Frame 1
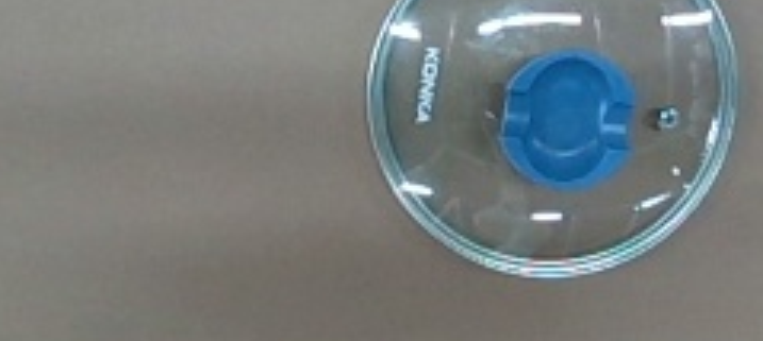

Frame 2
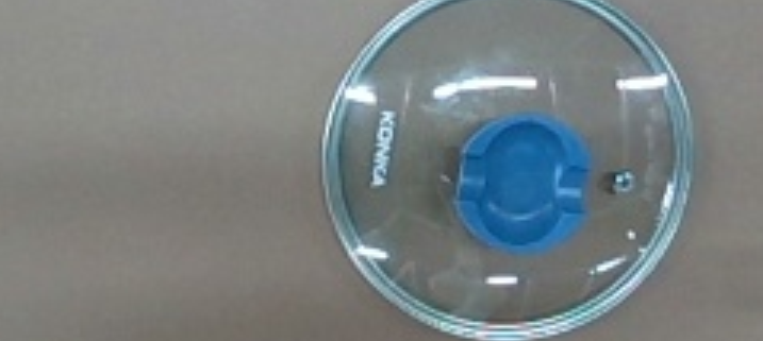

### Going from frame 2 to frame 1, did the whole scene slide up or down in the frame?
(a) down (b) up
(b)

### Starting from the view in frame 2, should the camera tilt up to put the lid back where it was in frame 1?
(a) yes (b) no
(b)

